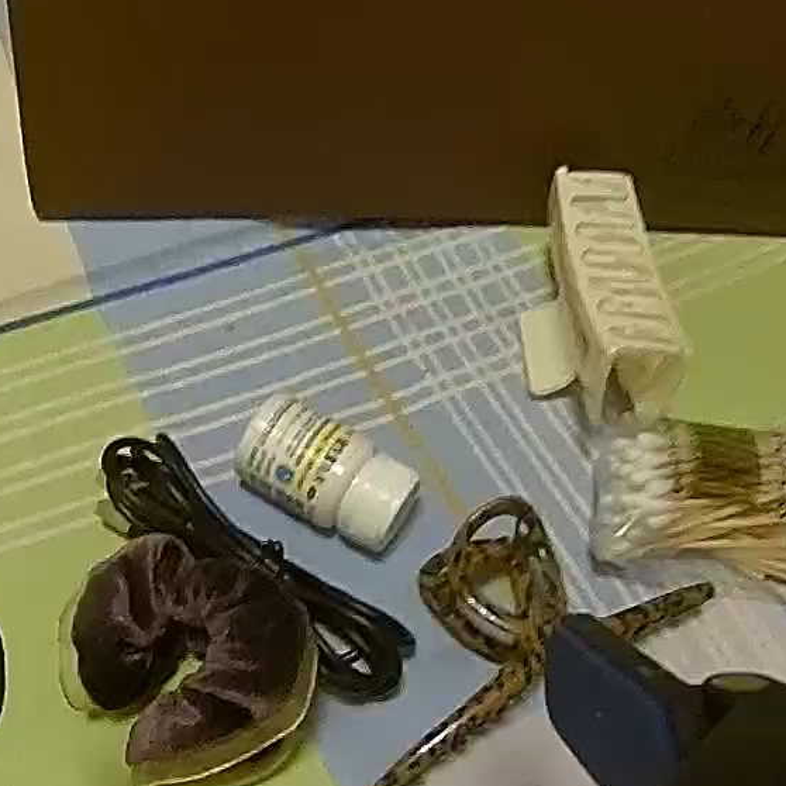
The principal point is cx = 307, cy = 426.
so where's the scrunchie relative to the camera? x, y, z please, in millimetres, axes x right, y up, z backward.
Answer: (-21, -64, -233)
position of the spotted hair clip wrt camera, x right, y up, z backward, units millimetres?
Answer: (57, -61, -269)
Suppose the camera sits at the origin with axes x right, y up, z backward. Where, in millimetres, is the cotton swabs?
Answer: (122, -34, -276)
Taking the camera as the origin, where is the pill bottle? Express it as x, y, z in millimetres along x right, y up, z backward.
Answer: (13, -26, -272)
